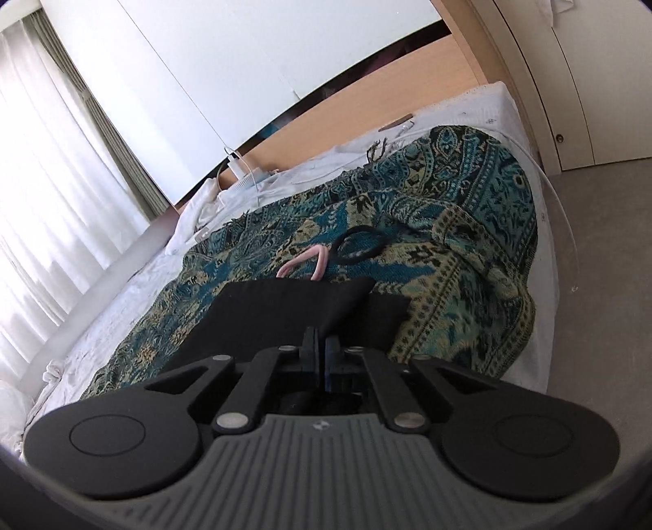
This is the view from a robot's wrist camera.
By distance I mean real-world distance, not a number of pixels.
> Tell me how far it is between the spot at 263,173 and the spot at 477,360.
Around 79.2 centimetres, point to point.
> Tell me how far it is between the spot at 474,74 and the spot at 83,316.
Around 189.8 centimetres, point to point.
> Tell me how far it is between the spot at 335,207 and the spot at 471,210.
Around 13.4 centimetres, point to point.
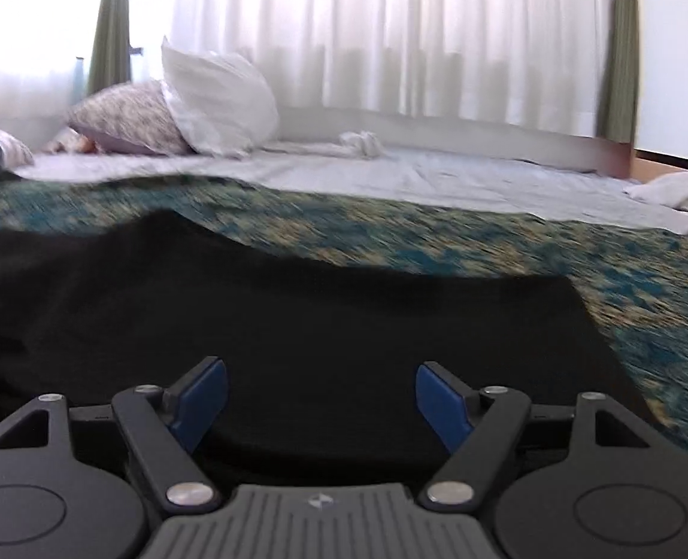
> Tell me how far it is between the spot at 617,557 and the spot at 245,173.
Around 89.8 centimetres, point to point.
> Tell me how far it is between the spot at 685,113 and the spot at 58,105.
Around 236.9 centimetres, point to point.
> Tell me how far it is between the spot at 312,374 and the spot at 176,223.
Around 20.3 centimetres, point to point.
